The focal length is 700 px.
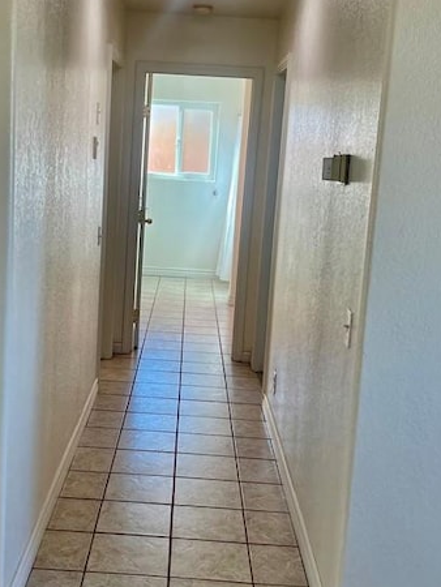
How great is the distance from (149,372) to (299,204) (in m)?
1.86

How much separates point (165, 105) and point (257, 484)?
5.76 meters

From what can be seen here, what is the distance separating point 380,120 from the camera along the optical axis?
6.15ft

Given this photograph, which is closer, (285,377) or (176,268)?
(285,377)

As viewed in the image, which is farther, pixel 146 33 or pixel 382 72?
pixel 146 33

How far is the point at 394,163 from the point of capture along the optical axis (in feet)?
6.14

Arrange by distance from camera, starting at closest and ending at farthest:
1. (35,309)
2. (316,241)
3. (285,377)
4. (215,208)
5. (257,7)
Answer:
(35,309) < (316,241) < (285,377) < (257,7) < (215,208)

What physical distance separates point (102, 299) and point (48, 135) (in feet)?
8.23

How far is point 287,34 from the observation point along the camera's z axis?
13.3 ft

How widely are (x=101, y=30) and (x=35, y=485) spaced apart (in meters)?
2.19

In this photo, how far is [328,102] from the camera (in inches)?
106

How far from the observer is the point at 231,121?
26.2ft

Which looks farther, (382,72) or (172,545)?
(172,545)

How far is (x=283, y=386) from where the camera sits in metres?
3.42

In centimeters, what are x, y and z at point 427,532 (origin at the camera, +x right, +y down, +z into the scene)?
(59, 69, 208)

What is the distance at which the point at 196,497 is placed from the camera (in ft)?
9.81

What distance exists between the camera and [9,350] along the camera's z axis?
1.95 m

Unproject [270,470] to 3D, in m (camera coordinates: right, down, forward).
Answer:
(0.23, 0.83, 3.33)

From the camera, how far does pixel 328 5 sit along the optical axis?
2.75 meters

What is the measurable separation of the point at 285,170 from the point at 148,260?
4573 mm

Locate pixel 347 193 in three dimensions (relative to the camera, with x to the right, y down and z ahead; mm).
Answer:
(399, -318, 2243)

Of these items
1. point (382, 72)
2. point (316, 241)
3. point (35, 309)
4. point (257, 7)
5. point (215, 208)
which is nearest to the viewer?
point (382, 72)

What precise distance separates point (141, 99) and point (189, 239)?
3605 millimetres
